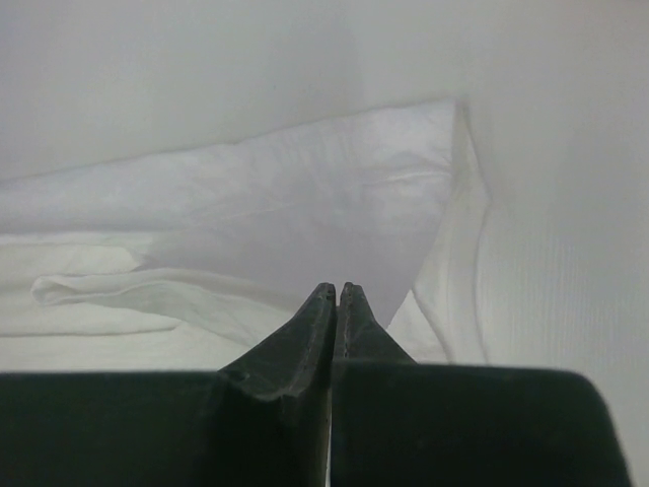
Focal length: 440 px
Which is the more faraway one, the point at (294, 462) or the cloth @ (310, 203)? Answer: The cloth @ (310, 203)
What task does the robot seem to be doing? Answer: It seems to be handling or folding a piece of fabric.
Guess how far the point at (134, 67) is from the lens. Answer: About 349 mm
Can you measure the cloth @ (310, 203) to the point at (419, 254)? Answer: About 91 mm
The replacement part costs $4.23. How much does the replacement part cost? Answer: It costs $4.23.
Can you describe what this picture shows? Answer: A dark two-fingered gripper points toward a loosely folded white cloth lying on a pale, plain surface.
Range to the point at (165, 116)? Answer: About 346 mm
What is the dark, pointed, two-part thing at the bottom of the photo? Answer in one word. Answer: Gripper
